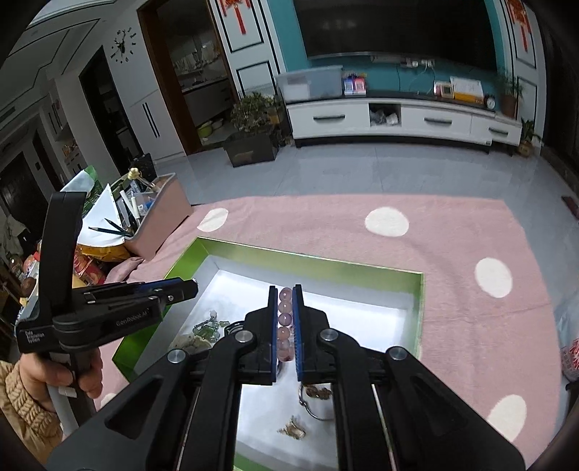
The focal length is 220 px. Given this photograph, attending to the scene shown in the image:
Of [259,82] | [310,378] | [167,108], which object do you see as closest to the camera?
[310,378]

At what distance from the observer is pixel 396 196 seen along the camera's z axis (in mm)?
360

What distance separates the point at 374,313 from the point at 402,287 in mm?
53

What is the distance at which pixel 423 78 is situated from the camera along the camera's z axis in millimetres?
1201

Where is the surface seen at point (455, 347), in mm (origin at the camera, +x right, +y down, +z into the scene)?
(185, 123, 168)

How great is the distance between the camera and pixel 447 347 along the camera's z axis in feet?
0.564

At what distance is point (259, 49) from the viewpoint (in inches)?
53.98

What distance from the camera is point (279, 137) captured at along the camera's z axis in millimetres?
1705

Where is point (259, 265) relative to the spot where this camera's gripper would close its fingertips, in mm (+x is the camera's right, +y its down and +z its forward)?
(-34, 0, 139)

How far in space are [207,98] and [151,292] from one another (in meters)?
3.425

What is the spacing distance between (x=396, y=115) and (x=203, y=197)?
1.554m

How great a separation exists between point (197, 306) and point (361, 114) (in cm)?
158.0

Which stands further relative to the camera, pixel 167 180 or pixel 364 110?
pixel 364 110

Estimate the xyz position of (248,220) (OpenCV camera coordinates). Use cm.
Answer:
(-7.0, -2.8, 41.0)

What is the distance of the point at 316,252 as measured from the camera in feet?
1.048

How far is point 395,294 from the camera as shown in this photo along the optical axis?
20.6 centimetres

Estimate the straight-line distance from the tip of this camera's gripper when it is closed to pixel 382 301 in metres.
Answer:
0.145

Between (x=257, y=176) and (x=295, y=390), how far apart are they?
1450mm

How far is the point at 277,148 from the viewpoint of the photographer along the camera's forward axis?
5.662ft

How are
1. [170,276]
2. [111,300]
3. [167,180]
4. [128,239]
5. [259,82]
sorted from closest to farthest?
[111,300] < [170,276] < [128,239] < [167,180] < [259,82]

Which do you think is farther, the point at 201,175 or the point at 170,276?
the point at 201,175

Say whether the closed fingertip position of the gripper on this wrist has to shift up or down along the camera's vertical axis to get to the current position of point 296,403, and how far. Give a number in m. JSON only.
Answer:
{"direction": "down", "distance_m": 0.129}

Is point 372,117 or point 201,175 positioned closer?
point 372,117

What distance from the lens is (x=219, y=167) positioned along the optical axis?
1.828 meters

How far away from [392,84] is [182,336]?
2012 millimetres

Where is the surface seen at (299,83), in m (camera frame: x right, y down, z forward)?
(0.090, -1.083, 1.330)

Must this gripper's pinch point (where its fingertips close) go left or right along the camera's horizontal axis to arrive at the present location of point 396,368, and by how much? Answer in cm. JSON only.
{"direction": "right", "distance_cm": 3.4}
